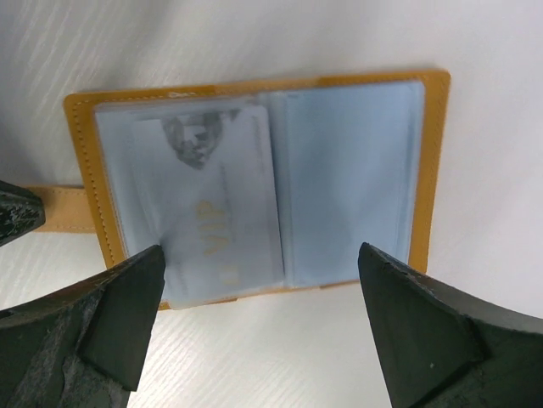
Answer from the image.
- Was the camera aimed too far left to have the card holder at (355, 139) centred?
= yes
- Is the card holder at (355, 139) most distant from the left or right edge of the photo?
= left
